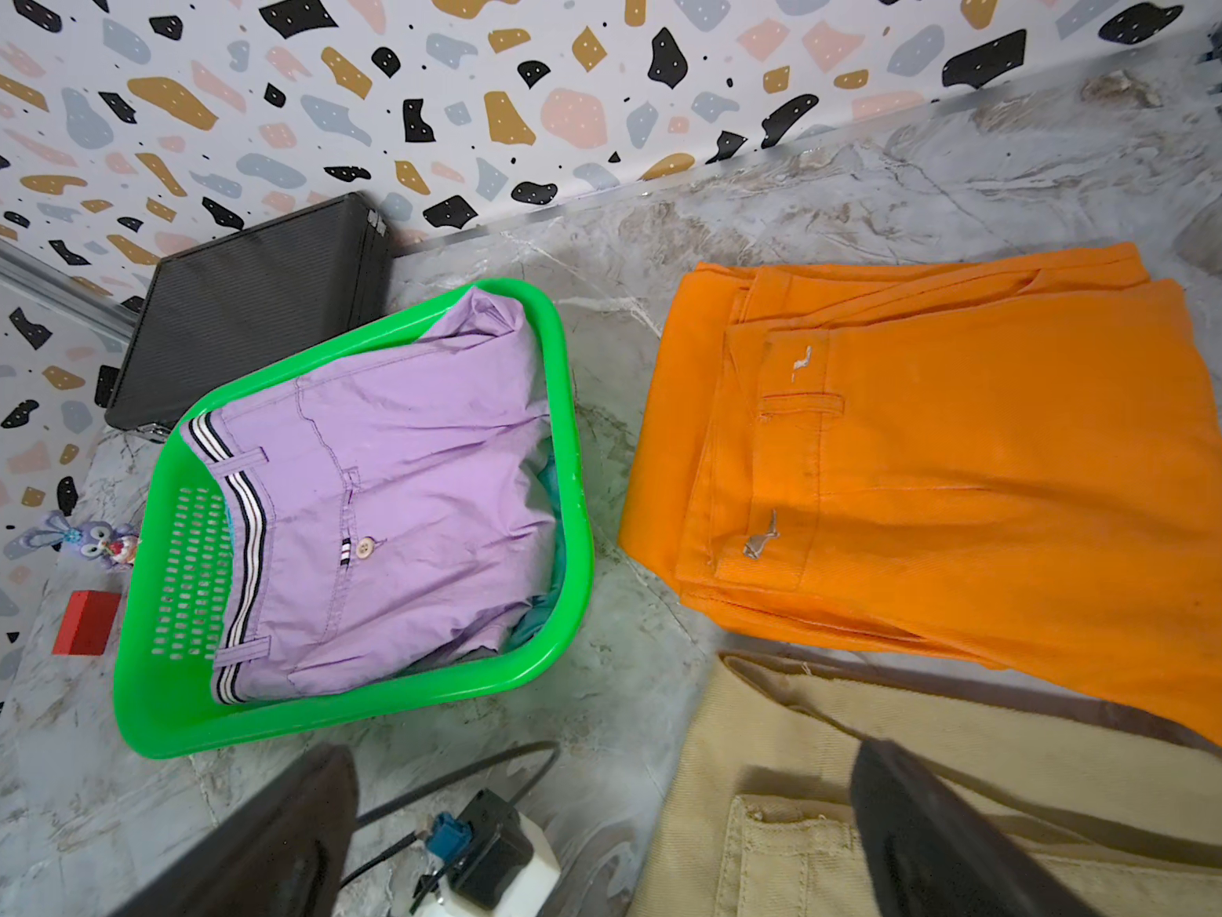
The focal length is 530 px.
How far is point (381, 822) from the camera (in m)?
0.386
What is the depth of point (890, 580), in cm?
27.2
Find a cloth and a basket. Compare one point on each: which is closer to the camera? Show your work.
Cloth: pixel (929, 456), depth: about 31.2 cm
Basket: pixel (172, 720), depth: about 37.0 cm
Comparison: 31.2 < 37.0
Answer: cloth
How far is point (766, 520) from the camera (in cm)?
33.6
